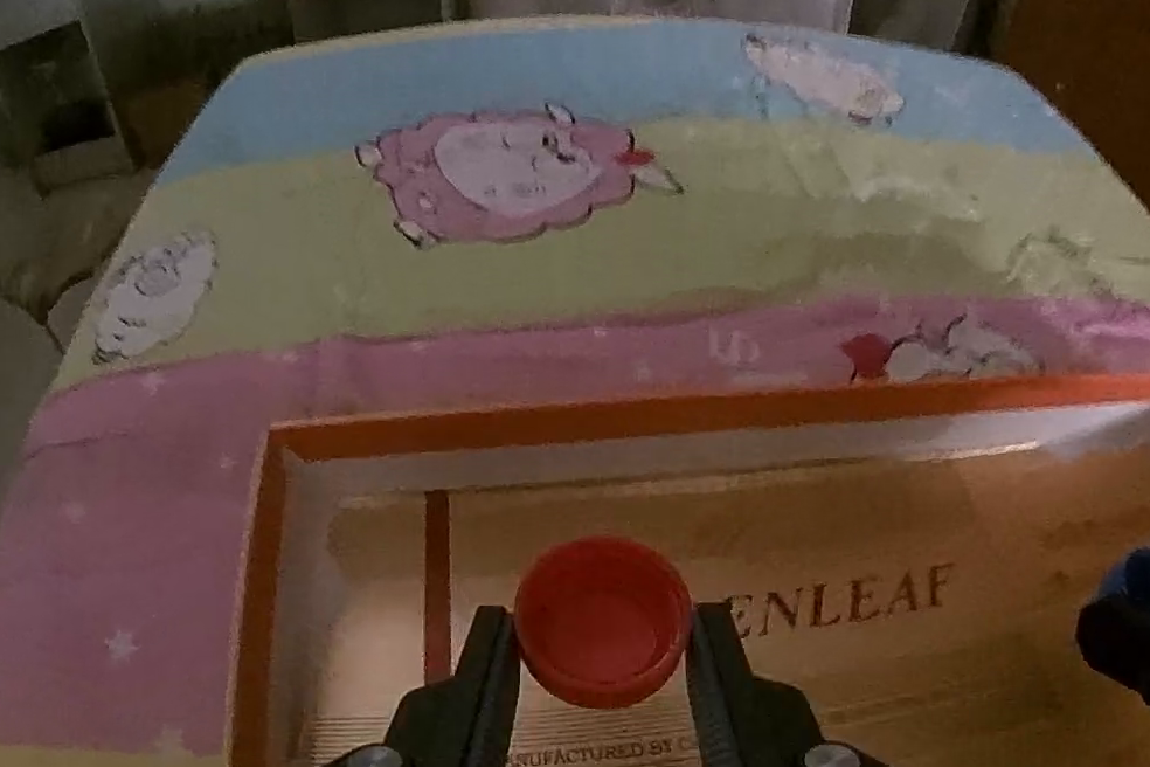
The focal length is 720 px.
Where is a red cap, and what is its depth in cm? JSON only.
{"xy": [603, 613], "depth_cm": 11.7}
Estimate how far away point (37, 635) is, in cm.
14.8
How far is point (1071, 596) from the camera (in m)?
0.169
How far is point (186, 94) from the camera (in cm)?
128.2
